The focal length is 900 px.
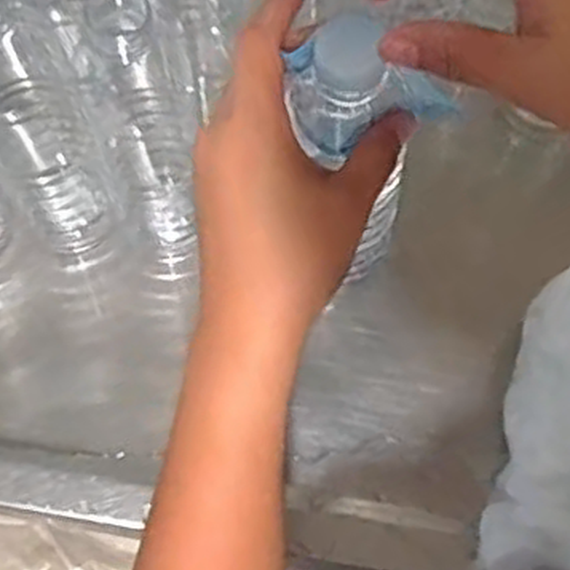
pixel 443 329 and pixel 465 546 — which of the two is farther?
pixel 443 329

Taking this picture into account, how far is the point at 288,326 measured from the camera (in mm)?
350

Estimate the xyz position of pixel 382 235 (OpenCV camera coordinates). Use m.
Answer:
(0.059, -0.030, 0.549)

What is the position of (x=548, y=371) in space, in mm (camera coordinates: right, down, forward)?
(134, 44, 458)

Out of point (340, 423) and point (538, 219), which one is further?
point (538, 219)

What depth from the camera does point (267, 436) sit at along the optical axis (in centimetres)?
34.4

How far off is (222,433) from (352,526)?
0.18m

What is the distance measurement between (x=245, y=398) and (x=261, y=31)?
0.478 feet

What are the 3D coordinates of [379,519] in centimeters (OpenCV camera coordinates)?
(5.1, 12.8, 48.8)

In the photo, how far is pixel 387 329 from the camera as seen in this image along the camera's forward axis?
1.762 feet

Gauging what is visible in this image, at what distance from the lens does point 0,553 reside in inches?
27.22

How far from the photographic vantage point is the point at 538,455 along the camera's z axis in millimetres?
454

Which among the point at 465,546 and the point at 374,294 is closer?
the point at 465,546

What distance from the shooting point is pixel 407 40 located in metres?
0.32

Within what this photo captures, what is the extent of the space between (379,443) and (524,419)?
0.08 metres

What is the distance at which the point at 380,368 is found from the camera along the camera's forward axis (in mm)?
527

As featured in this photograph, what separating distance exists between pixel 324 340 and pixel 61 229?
0.18 metres

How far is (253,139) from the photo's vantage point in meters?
0.35

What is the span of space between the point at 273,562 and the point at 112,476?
0.17 m

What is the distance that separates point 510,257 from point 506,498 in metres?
0.16

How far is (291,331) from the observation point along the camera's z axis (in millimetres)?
350
